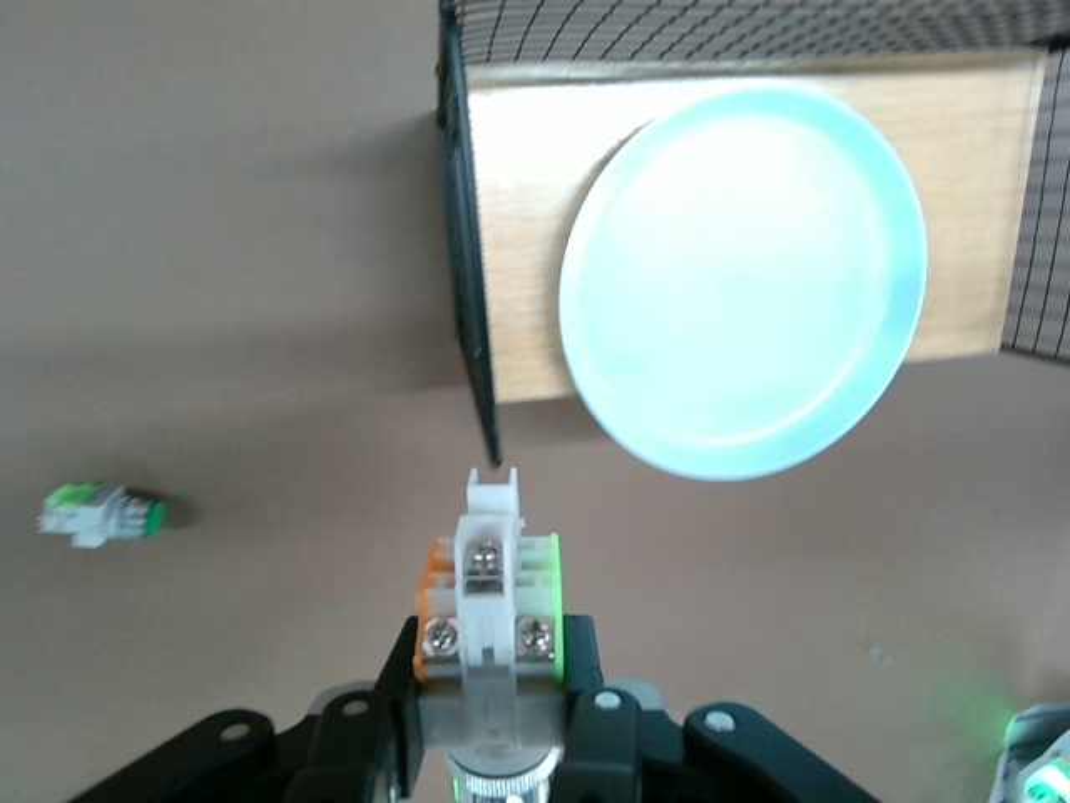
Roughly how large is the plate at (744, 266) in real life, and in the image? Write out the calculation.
Real size ≈ 18.2 cm
Opposite edges: (742, 89), (742, 477)
Apparent size = 477 - 89 = 388 px
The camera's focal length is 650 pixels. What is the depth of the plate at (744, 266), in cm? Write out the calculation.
Distance from the camera = focal length × real size / apparent size = 650 × 18.2 / 388 = 30.5 cm
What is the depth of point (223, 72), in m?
0.397
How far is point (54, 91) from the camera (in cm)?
38.6
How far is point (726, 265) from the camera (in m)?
0.314
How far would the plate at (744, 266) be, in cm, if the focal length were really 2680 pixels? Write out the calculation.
Distance from the camera = focal length × real size / apparent size = 2680 × 18.2 / 388 = 125.7 cm
